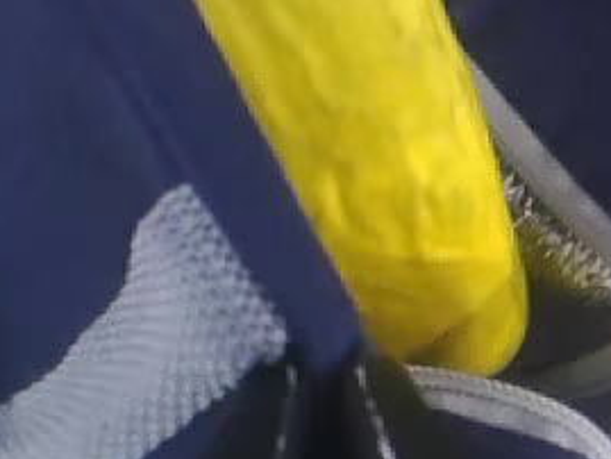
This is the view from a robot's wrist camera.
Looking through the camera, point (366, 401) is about 10.5 cm away.
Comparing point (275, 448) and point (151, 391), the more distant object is point (151, 391).
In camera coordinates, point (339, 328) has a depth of 11.6 cm.
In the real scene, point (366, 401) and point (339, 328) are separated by 1.3 cm, point to point.
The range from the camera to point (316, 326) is 11.6 cm.
